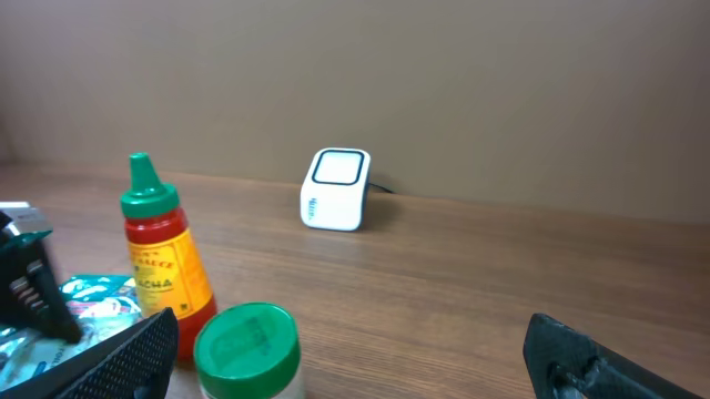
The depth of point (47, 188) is 68.5 cm.
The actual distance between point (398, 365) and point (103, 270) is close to 37.2 cm.
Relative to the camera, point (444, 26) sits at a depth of 51.7 cm.
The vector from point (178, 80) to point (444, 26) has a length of 48.4 cm.
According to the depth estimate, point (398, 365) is 31.2 cm from the camera.
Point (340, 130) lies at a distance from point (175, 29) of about 34.0 cm.
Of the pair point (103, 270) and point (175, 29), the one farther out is point (175, 29).
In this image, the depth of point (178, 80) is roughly 66.9 cm.
